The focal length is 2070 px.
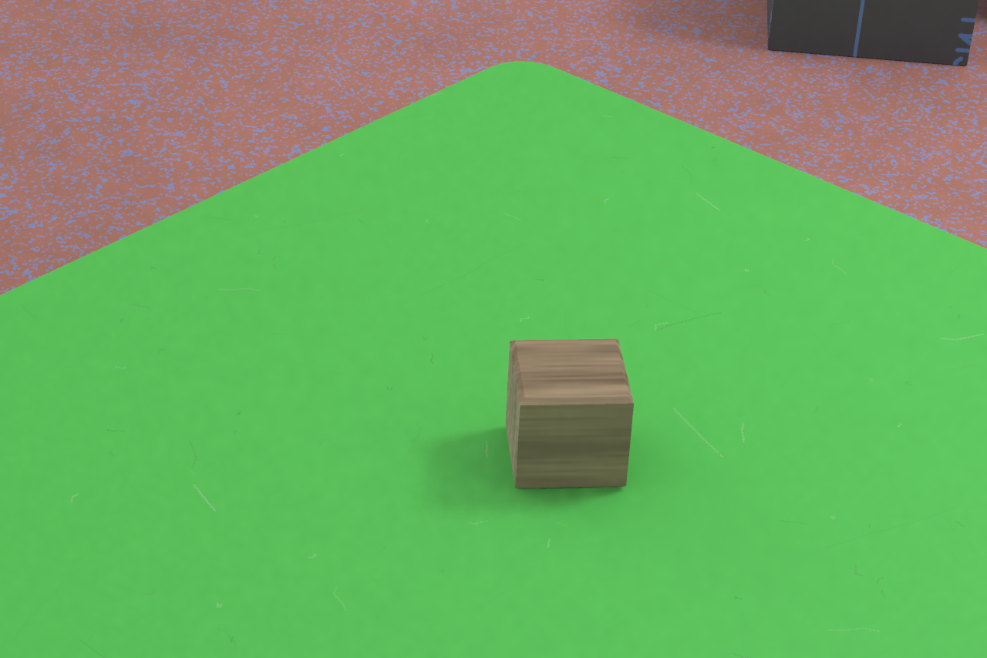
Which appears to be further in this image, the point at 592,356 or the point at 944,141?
the point at 944,141

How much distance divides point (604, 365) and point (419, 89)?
246 mm

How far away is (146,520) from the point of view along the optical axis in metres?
0.581

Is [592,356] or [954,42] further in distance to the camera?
[954,42]

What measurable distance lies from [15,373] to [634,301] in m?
0.201

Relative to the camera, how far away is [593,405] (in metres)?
0.583

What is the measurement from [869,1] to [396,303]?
271 millimetres

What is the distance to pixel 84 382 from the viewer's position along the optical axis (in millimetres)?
635

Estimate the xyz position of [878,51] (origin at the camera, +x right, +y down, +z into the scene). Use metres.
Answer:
(0.157, -0.114, 0.847)

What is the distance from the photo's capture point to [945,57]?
846mm

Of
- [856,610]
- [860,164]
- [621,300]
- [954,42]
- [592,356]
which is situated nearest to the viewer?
[856,610]

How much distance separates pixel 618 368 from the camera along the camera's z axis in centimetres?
59.6

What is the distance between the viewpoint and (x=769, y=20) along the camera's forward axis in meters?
0.855

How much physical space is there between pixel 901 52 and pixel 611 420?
32.4 cm

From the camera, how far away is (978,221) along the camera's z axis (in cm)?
74.2

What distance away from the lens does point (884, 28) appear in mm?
842

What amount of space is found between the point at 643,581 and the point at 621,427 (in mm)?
46

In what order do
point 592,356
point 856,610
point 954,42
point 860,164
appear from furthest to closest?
point 954,42, point 860,164, point 592,356, point 856,610

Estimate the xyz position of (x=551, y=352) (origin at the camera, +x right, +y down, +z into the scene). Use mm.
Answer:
(17, 7, 601)

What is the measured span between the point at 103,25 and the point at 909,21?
12.91 inches

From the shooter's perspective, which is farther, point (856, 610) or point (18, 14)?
point (18, 14)

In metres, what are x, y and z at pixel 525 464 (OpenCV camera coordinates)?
(0.009, 0.039, 0.593)

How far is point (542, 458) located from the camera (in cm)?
59.2
